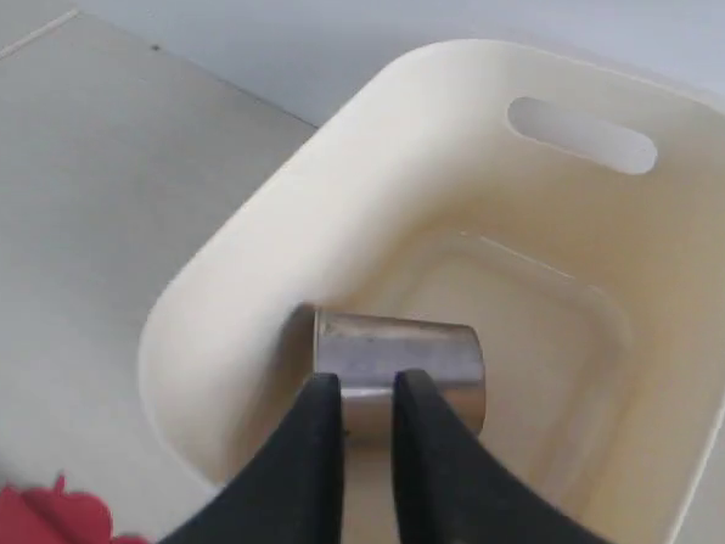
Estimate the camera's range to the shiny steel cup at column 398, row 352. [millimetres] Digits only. 283
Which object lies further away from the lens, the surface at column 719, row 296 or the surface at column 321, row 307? surface at column 321, row 307
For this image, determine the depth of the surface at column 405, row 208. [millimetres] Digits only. 360
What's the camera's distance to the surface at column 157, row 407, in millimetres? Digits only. 200
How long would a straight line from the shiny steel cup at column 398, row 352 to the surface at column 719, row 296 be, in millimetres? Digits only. 135
